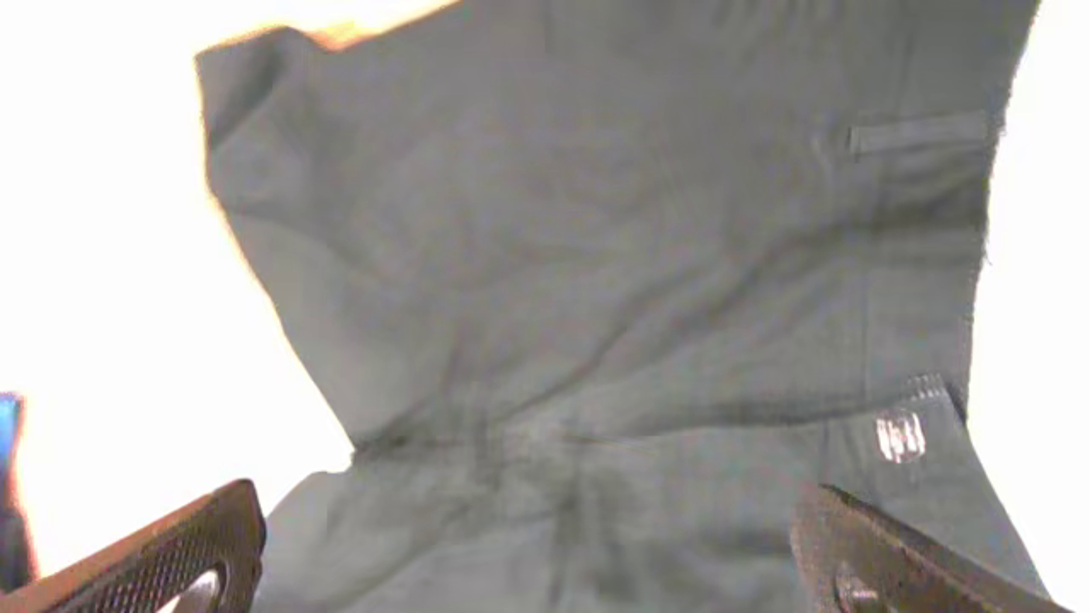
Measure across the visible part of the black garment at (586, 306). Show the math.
True span: about 37.6 cm
Opposite edges: (277, 310), (970, 302)
Span in the image = sqrt((970 - 277)^2 + (310 - 302)^2) = 693 px
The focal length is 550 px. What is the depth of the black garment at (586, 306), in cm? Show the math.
Depth = focal length * true span / span in the image = 550 * 37.6 / 693 = 29.8 cm
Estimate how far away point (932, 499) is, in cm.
21.8
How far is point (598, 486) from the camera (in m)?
0.28
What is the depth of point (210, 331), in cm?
39.8
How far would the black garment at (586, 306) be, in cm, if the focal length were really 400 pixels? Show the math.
Depth = focal length * true span / span in the image = 400 * 37.6 / 693 = 21.7 cm
